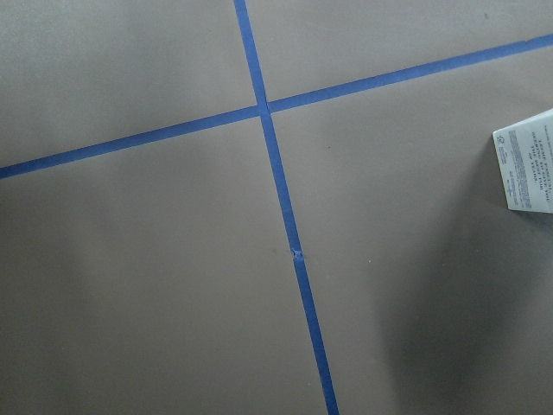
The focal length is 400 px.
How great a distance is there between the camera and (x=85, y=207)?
38.5cm

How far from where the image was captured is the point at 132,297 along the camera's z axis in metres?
0.387

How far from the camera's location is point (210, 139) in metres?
0.375

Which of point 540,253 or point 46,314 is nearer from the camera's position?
point 540,253

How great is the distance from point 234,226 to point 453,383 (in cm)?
25.2

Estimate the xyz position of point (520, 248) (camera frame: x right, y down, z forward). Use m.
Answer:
(0.222, 0.035, 0.366)

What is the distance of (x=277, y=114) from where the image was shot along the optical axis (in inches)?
14.60

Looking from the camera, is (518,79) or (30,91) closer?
(518,79)

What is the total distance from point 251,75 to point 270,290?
0.658ft

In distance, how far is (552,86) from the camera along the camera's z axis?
1.170 ft

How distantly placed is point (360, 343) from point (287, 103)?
0.235 metres

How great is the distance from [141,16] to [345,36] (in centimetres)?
18.9

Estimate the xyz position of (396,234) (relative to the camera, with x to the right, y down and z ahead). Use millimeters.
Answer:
(110, 23, 371)

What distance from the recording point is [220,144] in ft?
1.231

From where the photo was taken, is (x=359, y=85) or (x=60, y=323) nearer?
(x=359, y=85)

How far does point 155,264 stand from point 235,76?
0.192 meters

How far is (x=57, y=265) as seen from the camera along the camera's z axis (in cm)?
38.9

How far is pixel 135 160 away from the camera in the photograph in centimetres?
38.0

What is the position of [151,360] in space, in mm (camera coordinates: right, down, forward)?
(-121, 146, 389)

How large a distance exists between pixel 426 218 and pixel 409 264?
4.6 centimetres

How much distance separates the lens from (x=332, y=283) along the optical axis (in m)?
0.377
